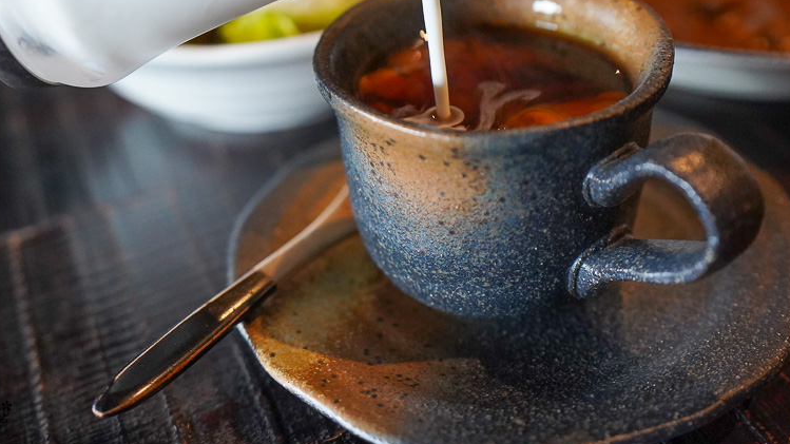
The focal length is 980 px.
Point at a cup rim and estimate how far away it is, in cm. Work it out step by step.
Position in the image: (614, 111)
Opposite edges: (313, 63), (671, 66)
Size in pixels = sqrt((671 - 313)**2 + (66 - 63)**2) = 358 px
Physical size ~ 8.0 cm
Depth = focal length * physical size / size in pixels = 980 * 8.0 / 358 = 21.9 cm
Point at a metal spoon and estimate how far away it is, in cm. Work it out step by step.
Position in the image: (222, 312)
Opposite edges: (97, 416), (348, 209)
Size in pixels = sqrt((348 - 97)**2 + (416 - 209)**2) = 325 px
Physical size ~ 7.7 cm
Depth = focal length * physical size / size in pixels = 980 * 7.7 / 325 = 23.2 cm
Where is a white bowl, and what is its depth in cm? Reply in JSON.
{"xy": [288, 61], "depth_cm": 30.9}
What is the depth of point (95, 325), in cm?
26.3
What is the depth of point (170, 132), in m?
0.352
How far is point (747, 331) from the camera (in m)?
0.223
